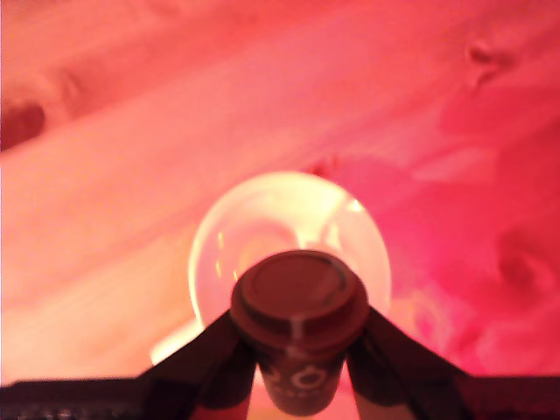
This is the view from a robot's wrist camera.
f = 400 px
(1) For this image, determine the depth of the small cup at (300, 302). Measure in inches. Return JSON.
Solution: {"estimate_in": 3.5}
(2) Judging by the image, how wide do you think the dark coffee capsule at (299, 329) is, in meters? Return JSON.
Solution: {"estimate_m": 0.029}
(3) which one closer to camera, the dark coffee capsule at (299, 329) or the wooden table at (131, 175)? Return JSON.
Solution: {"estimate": "dark coffee capsule"}
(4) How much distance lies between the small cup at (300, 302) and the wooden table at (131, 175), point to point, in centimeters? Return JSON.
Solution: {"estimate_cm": 19.2}
